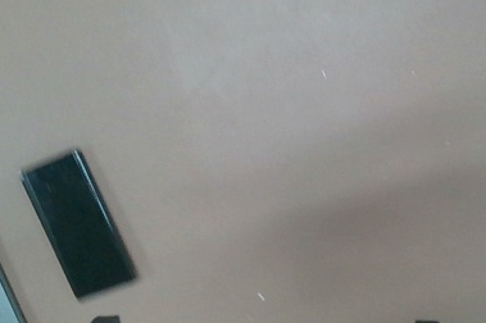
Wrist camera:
> What is the depth value of the phone?
535 millimeters.
> How long do you think the phone is?
155 millimeters.
